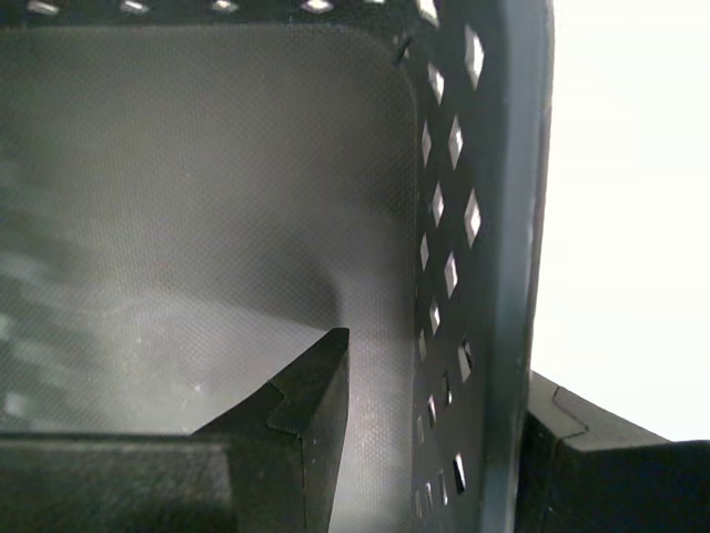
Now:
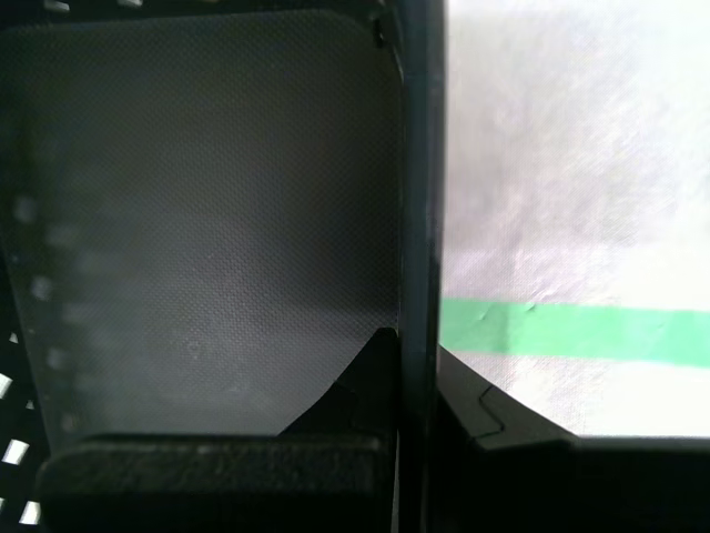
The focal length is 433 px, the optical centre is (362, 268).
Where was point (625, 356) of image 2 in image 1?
out of view
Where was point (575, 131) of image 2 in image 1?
out of view
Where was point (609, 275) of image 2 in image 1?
out of view
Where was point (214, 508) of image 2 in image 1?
on the gripper
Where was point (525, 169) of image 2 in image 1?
out of view
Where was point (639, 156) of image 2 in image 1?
out of view
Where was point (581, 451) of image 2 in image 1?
on the gripper
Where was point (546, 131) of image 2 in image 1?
out of view
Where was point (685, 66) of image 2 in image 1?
out of view
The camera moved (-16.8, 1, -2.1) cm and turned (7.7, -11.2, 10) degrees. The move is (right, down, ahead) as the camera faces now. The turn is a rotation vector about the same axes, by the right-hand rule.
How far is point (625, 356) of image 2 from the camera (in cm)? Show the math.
Same point in image 1: out of view, so can't triangulate
Depth by eye ≈ 14.8 cm
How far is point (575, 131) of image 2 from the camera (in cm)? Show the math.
Same point in image 1: out of view, so can't triangulate
Depth by eye ≈ 14.1 cm
